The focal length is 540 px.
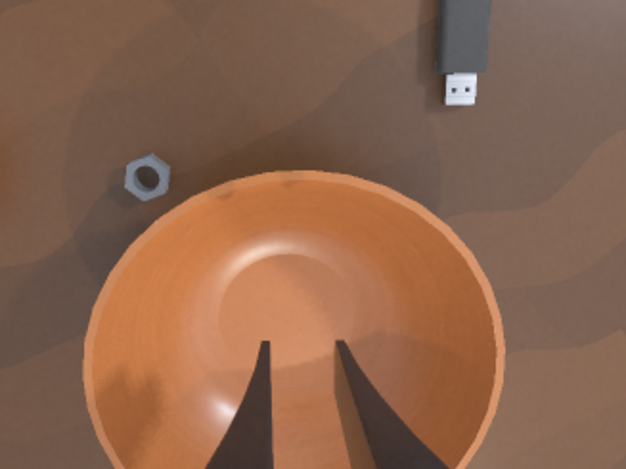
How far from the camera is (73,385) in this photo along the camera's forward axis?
23.9 cm

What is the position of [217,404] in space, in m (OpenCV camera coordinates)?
(-0.042, 0.073, 0.237)

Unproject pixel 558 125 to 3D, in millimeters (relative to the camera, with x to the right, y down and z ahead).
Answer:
(100, -45, 232)

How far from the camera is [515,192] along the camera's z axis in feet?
0.782

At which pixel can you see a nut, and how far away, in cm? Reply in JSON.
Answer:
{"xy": [138, 186], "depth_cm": 21.3}

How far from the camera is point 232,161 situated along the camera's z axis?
22.0 centimetres

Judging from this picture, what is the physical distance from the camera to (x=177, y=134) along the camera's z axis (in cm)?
21.4

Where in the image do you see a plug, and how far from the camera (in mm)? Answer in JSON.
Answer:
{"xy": [462, 27], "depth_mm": 207}

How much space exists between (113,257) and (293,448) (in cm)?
11.3

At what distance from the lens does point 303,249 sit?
0.229m

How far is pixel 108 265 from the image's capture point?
8.89 inches

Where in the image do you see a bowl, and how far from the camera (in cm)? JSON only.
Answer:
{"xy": [299, 299], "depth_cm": 23.6}

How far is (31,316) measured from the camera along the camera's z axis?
0.748 ft

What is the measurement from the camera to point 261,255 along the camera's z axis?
0.228 m
